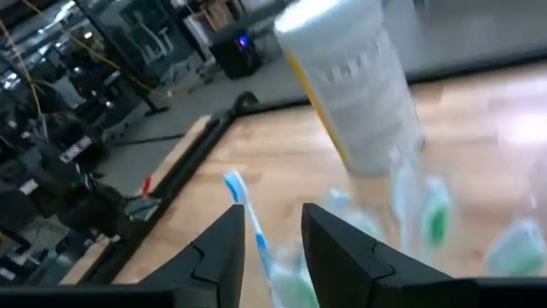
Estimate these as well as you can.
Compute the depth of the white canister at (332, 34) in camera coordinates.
approx. 29 centimeters
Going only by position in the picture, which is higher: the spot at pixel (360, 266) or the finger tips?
the finger tips
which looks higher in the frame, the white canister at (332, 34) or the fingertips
the white canister at (332, 34)
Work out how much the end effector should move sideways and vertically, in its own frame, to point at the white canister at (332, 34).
right 7 centimeters / up 7 centimeters
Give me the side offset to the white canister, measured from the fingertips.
right 7 centimeters
